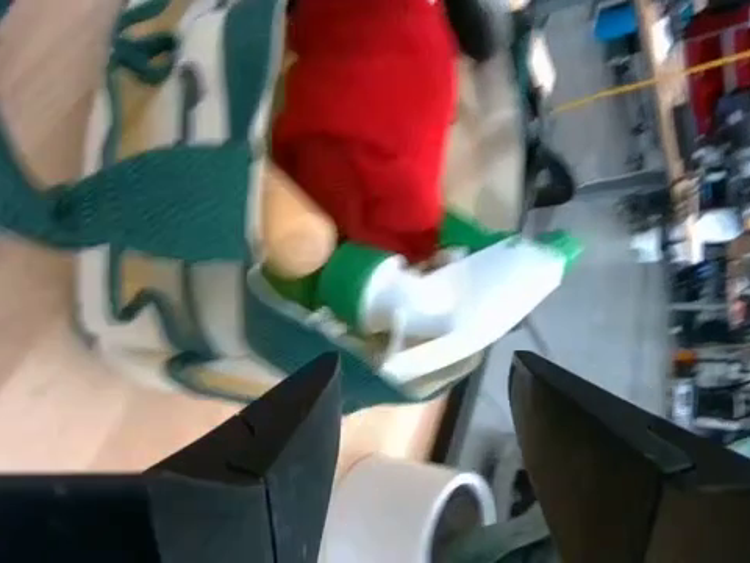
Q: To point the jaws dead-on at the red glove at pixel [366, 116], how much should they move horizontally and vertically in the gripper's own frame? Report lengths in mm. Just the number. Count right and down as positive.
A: [-13, -50]
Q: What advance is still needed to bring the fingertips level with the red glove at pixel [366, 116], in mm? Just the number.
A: 68
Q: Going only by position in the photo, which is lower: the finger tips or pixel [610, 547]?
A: pixel [610, 547]
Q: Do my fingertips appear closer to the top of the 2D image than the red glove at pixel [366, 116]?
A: no
